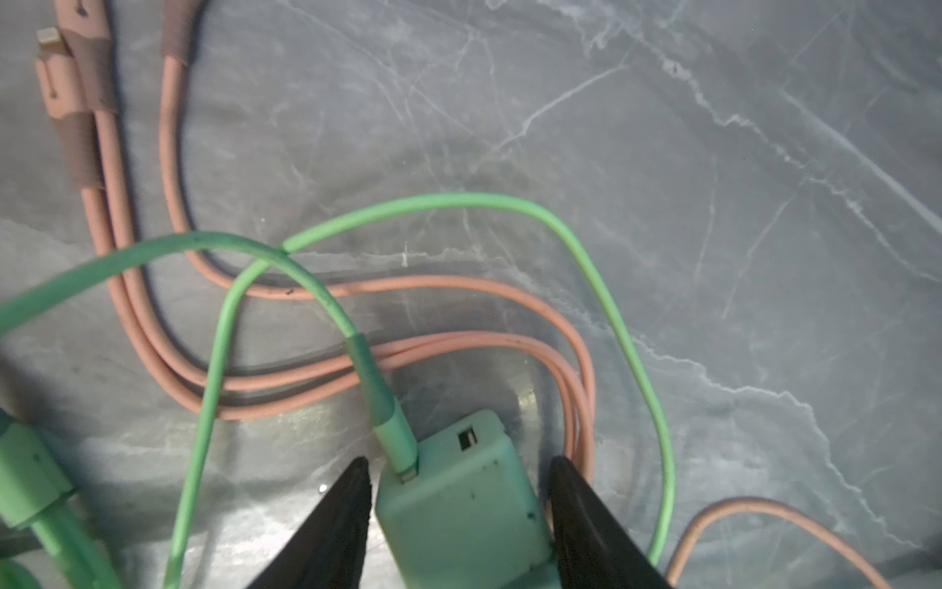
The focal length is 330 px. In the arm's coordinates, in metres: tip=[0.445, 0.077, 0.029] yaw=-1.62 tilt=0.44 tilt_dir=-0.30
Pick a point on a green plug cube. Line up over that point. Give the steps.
Green plug cube: at (459, 505)
Where the gripper would land: (455, 473)
Offset right in the image ≈ 0.000 m
Offset up in the image ≈ -0.005 m
Image right, in the arm's axes = (cos(yaw), sin(yaw)) = (cos(-1.62), sin(-1.62)) = (-0.049, -0.999)
Image up, in the arm's axes = (-sin(yaw), cos(yaw)) = (0.999, -0.049)
Move = offset right * image right + offset up * image up = 0.000 * (-0.049, -0.999) + (-0.005) * (0.999, -0.049) = (-0.005, 0.000) m
Goal = tip + move = (0.445, 0.077) + (-0.005, 0.000) = (0.440, 0.077) m
Distance to move = sqrt((-0.005)^2 + 0.000^2) = 0.005 m
Lined up to begin with (within 0.02 m)? 0.005 < 0.02, so yes
